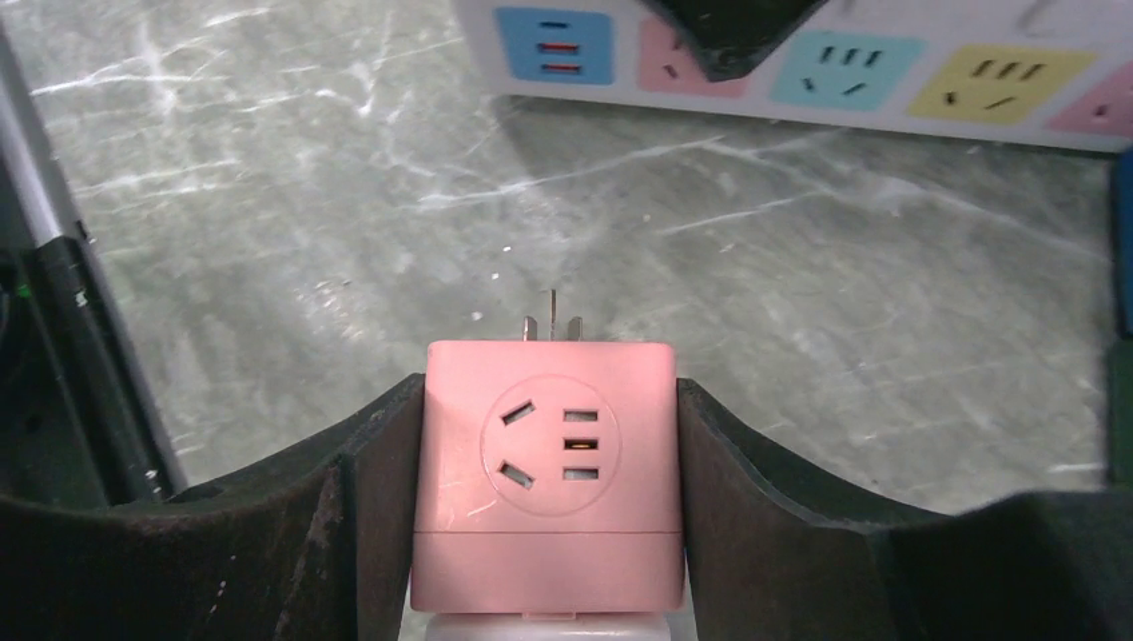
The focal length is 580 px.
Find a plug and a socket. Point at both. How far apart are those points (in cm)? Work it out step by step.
Plug: pixel (548, 481), depth: about 11.5 cm
Socket: pixel (843, 72), depth: about 16.6 cm
Difference in the image plane: about 13.2 cm
Depth difference = 16.6 - 11.5 = 5.1 cm
Straight-line distance = sqrt(difference in the image plane^2 + depth difference^2) = sqrt(13.2^2 + 5.1^2) = 14.2 cm
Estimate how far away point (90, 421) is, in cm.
20.4
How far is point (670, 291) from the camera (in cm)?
19.8
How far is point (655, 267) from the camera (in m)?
0.200
